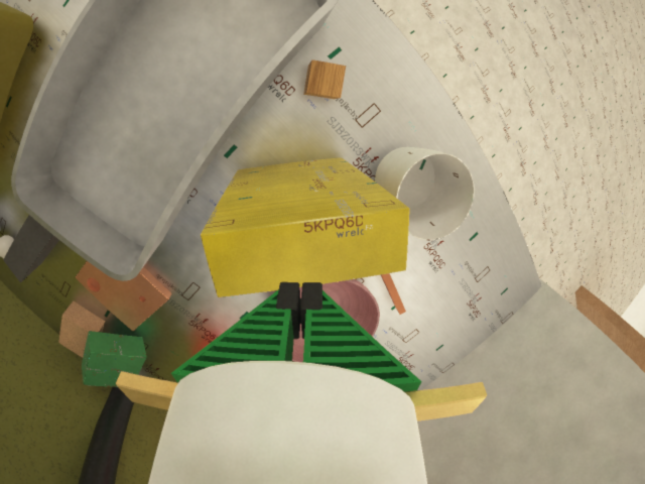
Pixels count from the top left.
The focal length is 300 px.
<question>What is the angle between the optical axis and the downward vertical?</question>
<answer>26°</answer>
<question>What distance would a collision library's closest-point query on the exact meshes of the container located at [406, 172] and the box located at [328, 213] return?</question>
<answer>36 mm</answer>
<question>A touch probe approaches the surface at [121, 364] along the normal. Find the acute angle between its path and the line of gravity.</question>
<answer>29°</answer>
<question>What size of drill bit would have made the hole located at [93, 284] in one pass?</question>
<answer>25 mm</answer>
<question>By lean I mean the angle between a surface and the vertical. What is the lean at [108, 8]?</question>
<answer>0°</answer>
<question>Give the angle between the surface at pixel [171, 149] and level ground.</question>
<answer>0°</answer>
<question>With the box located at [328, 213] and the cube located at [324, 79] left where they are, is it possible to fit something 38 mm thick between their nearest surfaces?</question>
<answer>Yes</answer>
